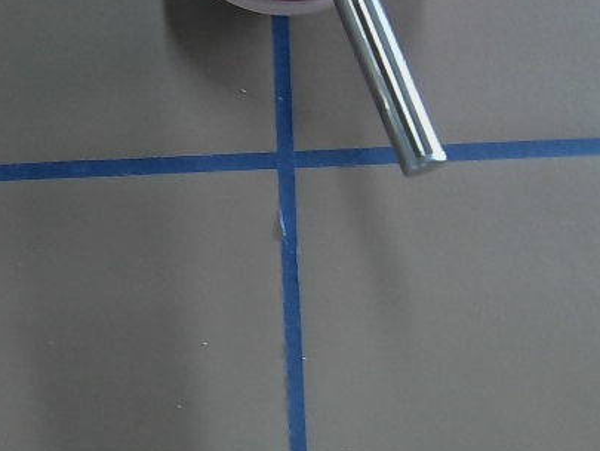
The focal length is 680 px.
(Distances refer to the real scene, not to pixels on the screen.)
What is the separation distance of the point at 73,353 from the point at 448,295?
21.9 cm

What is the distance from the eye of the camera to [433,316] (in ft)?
1.308

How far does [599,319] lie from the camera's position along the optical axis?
15.85 inches

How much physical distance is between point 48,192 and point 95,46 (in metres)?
0.090

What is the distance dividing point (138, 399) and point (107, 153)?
14.4 centimetres

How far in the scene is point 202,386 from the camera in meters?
0.392

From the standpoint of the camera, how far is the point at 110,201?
393 millimetres

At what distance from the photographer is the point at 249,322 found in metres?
0.394

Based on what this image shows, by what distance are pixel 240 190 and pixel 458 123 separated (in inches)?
5.16

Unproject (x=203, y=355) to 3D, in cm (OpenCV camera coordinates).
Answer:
(-5.6, 7.5, 39.3)

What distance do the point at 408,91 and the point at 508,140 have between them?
0.136m

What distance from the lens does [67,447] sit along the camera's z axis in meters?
0.388

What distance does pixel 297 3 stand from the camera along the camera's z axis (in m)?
0.332

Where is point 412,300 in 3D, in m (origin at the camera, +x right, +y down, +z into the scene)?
(0.064, 0.043, 0.399)

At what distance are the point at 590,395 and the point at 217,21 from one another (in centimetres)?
30.2

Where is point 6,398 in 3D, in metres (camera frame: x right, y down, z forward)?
(-0.171, 0.101, 0.387)

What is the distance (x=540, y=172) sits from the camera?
404 mm

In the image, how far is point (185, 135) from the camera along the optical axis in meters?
0.396
